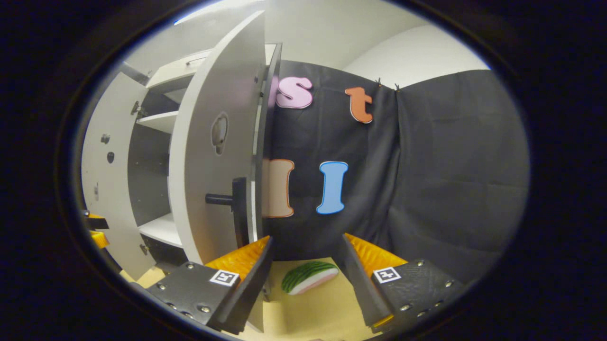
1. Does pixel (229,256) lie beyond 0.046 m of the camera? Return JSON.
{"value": true}
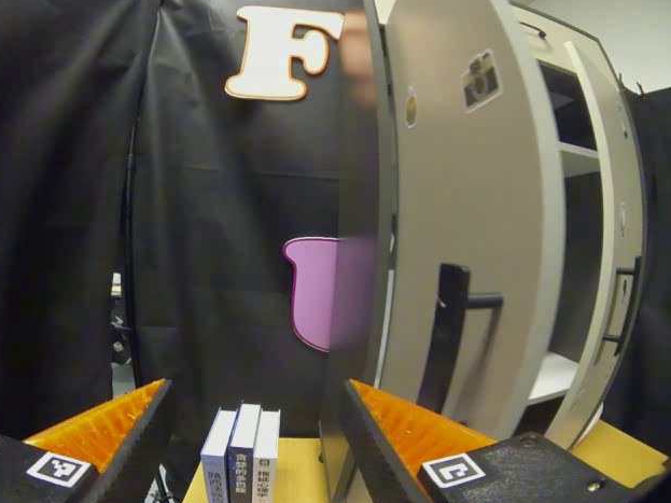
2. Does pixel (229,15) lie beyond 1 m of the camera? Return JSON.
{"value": false}
